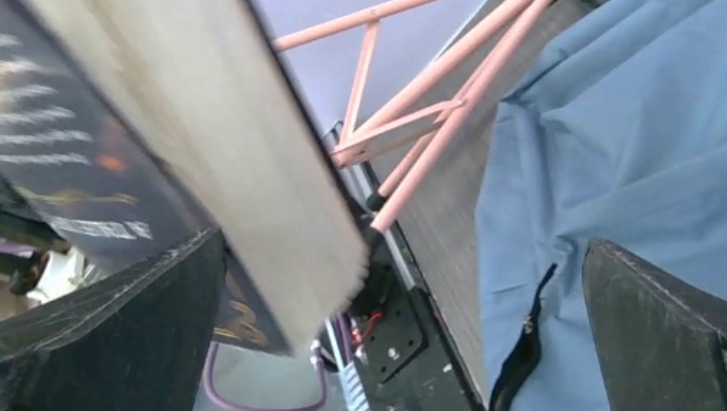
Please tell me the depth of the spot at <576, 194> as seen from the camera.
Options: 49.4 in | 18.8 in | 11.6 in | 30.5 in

18.8 in

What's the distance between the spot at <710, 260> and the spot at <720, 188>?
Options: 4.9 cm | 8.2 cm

4.9 cm

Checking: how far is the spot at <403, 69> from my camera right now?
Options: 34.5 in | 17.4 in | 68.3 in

34.5 in

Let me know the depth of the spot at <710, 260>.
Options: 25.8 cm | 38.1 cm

38.1 cm

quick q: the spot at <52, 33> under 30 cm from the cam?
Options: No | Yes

Yes

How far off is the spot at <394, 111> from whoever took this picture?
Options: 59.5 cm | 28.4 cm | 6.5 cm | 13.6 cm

59.5 cm

